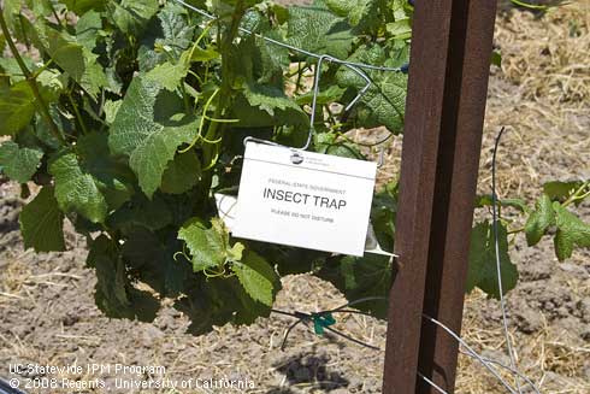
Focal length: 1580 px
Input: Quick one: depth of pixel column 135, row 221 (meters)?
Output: 1.77 metres
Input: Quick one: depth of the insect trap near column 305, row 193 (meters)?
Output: 1.59 metres
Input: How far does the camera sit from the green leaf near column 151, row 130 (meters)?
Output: 1.65 metres
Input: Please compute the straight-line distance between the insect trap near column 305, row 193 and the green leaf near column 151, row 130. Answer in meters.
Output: 0.18 metres
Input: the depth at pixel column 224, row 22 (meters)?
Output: 1.64 metres
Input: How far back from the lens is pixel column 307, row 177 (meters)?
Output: 1.59 metres
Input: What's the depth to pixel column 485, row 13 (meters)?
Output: 1.58 metres
